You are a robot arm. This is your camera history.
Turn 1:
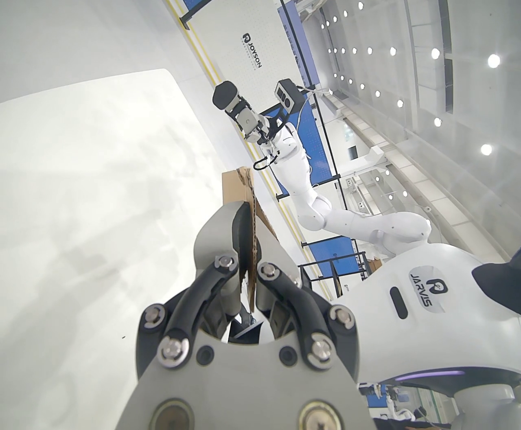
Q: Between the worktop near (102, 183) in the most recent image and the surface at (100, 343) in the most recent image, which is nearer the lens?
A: The surface at (100, 343) in the most recent image.
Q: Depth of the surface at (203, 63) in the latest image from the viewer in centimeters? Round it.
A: About 249 centimetres.
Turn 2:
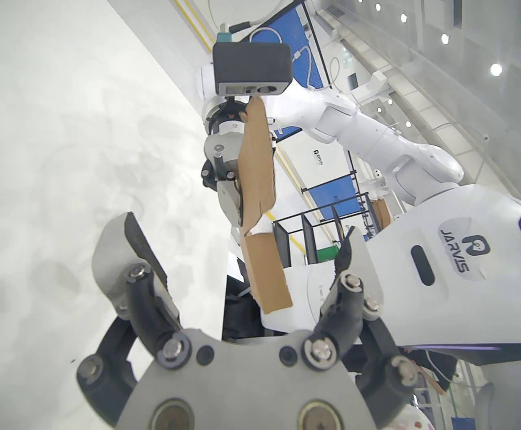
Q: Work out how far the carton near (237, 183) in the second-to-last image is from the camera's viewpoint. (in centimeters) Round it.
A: About 14 centimetres.
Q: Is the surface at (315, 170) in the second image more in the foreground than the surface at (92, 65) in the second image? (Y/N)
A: N.
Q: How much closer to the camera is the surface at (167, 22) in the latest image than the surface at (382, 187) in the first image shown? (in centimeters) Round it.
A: 354 centimetres.
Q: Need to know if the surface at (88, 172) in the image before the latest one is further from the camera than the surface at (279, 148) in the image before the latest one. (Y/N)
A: N.
